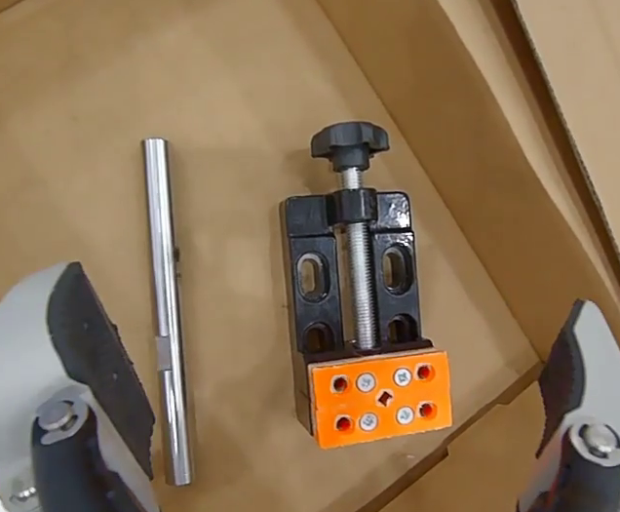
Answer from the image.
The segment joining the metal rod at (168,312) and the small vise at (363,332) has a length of 87mm.
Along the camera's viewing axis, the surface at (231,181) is 222mm out.
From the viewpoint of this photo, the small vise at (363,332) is 197mm away.
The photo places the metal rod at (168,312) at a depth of 210mm.
